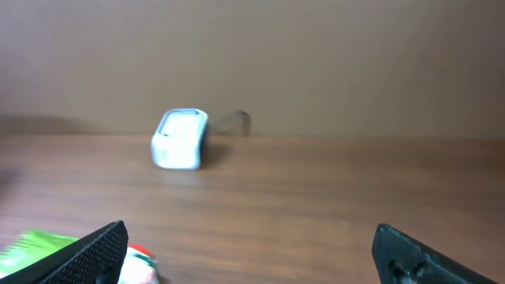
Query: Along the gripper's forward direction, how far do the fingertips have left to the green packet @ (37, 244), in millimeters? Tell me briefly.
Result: 168 mm along the approach axis.
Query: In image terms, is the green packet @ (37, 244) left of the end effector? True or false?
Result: True
